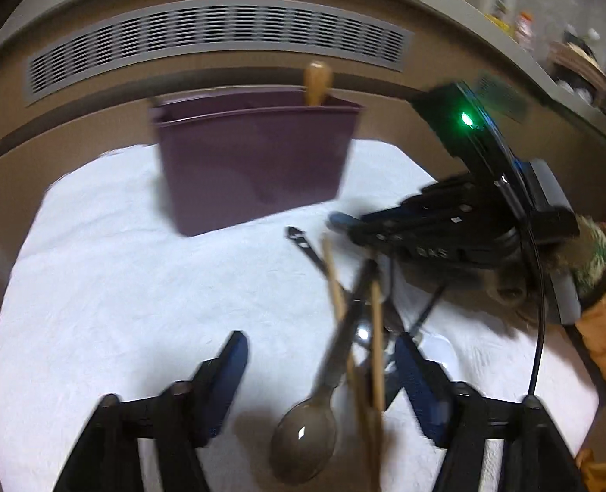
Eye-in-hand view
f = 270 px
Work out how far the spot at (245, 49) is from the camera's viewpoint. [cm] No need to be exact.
about 27cm
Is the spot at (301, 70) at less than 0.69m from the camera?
yep
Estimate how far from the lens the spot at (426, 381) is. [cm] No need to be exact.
about 7cm
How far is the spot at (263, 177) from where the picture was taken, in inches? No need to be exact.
about 9in
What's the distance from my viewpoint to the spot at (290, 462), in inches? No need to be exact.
about 4in
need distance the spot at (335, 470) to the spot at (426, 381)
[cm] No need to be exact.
about 9cm
